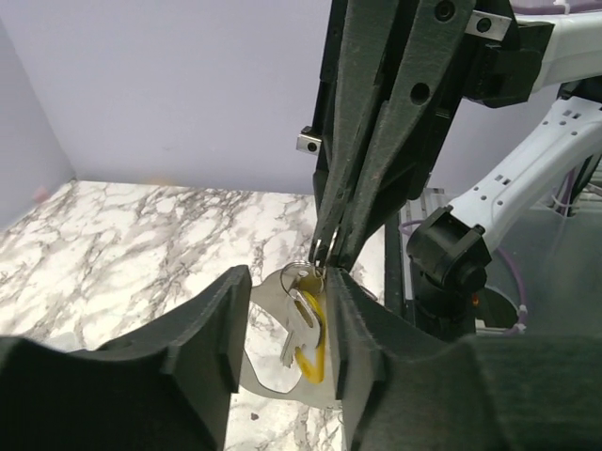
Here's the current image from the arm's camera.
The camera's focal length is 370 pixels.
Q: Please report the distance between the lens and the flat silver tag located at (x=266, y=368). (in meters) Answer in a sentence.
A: Seen from the camera, the flat silver tag located at (x=266, y=368) lies at a depth of 0.448 metres.
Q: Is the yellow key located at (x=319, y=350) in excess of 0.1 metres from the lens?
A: yes
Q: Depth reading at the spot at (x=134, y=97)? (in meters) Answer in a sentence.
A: The spot at (x=134, y=97) sits 0.719 metres from the camera.
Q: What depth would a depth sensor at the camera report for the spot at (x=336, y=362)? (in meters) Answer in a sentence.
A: Relative to the camera, the spot at (x=336, y=362) sits at a depth of 0.114 metres.
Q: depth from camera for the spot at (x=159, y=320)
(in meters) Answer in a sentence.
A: The camera sees the spot at (x=159, y=320) at a depth of 0.090 metres.
